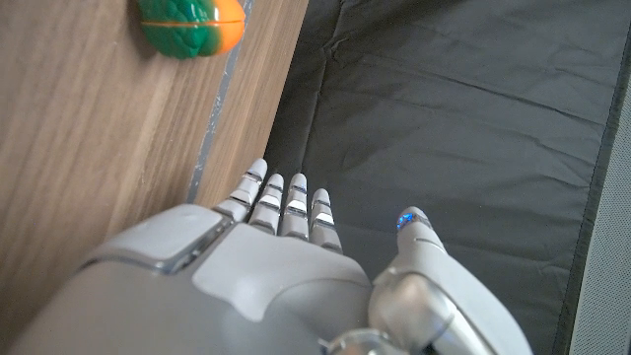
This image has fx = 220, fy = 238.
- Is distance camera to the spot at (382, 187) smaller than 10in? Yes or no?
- No
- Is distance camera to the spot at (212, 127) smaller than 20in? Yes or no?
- Yes
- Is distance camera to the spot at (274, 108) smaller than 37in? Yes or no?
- Yes
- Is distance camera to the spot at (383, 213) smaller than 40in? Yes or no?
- Yes
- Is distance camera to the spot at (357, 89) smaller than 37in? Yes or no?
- Yes
